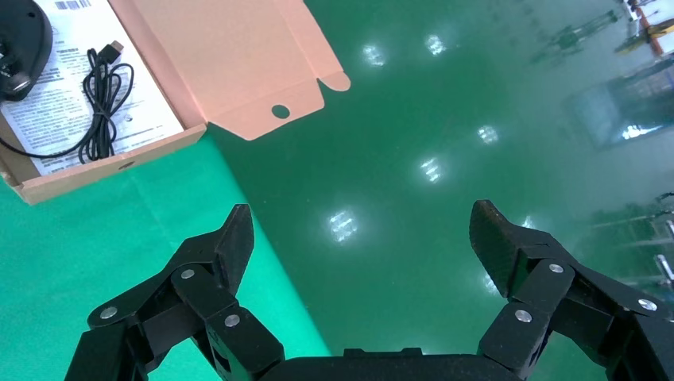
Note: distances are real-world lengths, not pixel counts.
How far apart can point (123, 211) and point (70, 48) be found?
18.6cm

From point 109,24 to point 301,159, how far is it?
0.904 ft

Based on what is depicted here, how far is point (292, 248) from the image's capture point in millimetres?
450

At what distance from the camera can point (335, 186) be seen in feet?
1.656

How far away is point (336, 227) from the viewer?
1.607ft

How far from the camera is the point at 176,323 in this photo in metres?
0.098

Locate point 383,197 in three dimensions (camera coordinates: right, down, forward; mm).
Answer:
(69, 5, 547)

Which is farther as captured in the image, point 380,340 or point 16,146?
point 380,340

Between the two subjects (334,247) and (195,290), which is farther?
(334,247)

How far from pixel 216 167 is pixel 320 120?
167 mm

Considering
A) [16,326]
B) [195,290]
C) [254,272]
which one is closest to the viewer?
[195,290]

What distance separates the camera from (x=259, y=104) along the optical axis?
1.492 feet

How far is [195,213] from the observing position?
0.407 meters

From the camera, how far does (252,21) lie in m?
0.477

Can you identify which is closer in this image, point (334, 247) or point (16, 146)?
point (16, 146)

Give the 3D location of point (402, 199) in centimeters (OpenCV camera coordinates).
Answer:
(10.3, 0.9, 56.7)

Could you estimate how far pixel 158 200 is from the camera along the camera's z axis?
1.275 feet

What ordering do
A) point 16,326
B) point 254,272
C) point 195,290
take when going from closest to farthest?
point 195,290 < point 16,326 < point 254,272

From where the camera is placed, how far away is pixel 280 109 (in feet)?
1.553

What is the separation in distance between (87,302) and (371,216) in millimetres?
358

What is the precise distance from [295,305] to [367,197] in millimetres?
193

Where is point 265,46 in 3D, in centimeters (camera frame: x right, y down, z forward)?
(-10.2, -20.5, 47.9)

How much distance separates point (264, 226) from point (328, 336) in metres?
0.166
